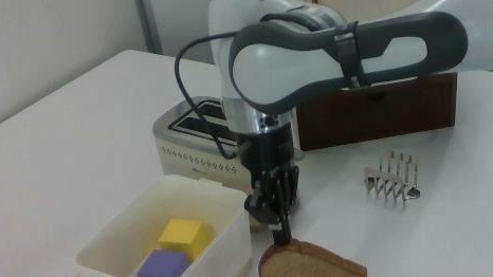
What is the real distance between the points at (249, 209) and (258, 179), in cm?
4.2
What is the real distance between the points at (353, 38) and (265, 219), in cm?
33.7
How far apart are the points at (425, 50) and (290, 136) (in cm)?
28.8
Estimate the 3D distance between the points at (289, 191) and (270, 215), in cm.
5.4
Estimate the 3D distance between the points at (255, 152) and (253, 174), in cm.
3.3
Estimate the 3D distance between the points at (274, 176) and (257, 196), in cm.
4.2
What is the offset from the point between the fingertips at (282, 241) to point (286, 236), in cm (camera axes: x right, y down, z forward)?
0.5, -1.0, -1.5
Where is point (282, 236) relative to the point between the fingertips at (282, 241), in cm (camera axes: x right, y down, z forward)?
0.1, -1.0, -1.6
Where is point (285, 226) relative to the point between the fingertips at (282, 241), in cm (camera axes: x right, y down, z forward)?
0.4, -2.4, -1.9
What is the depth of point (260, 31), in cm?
67.5
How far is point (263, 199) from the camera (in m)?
0.869
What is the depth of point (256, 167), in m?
0.842
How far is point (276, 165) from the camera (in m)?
0.842
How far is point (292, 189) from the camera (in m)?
0.919
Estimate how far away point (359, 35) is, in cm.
63.5
